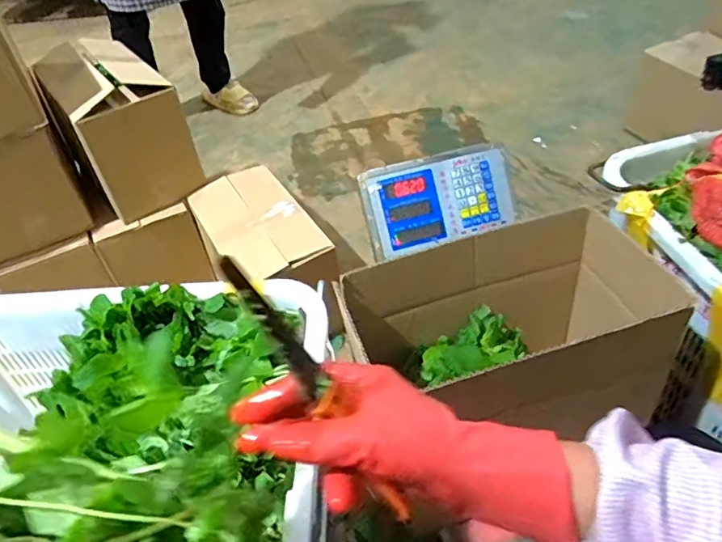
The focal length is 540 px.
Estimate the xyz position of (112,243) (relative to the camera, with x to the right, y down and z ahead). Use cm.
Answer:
(-47.1, -5.1, 103.1)

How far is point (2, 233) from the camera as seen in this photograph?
3.101ft

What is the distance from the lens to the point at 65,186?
3.127 ft

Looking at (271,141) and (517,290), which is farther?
(271,141)

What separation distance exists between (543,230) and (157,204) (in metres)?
0.708

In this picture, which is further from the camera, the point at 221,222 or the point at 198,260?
the point at 198,260

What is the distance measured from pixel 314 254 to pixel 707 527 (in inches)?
27.92

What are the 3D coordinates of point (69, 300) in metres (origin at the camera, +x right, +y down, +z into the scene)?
(-0.399, 0.040, 0.743)

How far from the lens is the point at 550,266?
28.79 inches

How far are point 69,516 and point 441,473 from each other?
0.646 ft

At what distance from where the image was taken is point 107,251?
103.4cm

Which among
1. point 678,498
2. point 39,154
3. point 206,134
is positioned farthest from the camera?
point 206,134

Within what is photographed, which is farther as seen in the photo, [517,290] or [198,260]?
[198,260]

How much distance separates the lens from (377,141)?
4.896 ft

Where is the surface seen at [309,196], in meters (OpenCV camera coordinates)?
(-0.132, -0.191, 1.391)

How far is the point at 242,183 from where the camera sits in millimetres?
1075

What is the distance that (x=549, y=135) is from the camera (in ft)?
4.533

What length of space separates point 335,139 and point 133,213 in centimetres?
68.4

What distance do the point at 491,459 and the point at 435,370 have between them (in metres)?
0.366

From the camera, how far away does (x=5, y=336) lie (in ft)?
2.518

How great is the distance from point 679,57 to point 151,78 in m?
1.134

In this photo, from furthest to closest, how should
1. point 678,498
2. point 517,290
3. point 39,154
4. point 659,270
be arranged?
point 39,154 → point 517,290 → point 659,270 → point 678,498

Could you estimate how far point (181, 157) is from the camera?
101.8 cm
